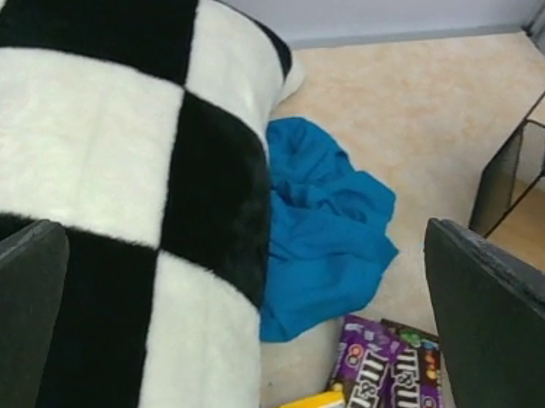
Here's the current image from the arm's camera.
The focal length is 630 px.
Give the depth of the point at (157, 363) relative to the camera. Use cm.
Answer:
35.8 centimeters
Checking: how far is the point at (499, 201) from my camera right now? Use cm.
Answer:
66.0 centimeters
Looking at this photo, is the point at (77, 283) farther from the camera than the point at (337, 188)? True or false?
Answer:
false
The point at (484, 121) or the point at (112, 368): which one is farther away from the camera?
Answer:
the point at (484, 121)
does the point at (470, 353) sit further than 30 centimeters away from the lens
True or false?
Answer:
false
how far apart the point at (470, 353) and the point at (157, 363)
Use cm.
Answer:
26.2 centimeters
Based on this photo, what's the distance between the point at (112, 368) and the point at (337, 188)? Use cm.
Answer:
35.0 centimeters
